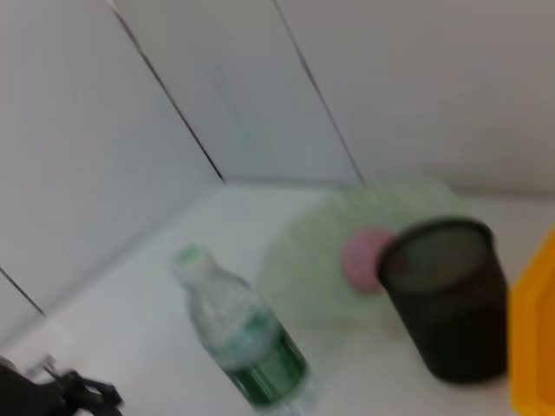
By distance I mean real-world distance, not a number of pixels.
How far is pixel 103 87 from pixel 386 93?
540 millimetres

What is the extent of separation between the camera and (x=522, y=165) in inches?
21.13

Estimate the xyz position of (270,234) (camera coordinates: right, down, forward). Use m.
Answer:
(-0.018, 0.034, 0.713)

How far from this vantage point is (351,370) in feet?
1.439

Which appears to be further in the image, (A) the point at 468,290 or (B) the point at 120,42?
(B) the point at 120,42

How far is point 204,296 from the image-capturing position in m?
0.385

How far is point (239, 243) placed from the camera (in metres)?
0.731

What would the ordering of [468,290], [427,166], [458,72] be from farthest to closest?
[427,166], [458,72], [468,290]

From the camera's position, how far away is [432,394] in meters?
0.384

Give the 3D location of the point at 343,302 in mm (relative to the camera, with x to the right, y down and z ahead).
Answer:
(58, 90, 508)

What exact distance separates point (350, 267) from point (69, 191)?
58.8 cm

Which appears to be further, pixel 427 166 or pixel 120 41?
pixel 120 41

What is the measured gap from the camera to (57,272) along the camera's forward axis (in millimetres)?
916

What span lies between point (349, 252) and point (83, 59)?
0.620 meters

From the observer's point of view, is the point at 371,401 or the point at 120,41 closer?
the point at 371,401

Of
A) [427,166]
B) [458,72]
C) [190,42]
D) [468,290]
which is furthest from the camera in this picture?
[190,42]

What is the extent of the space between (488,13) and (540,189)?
187 millimetres

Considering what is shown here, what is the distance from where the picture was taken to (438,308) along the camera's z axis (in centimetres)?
35.5

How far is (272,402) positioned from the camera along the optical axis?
41.6cm

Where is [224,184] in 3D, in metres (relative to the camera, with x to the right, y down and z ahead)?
(-0.110, -0.047, 0.975)

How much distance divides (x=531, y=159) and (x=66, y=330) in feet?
2.113

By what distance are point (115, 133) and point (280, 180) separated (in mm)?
314

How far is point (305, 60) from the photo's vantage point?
0.650 meters
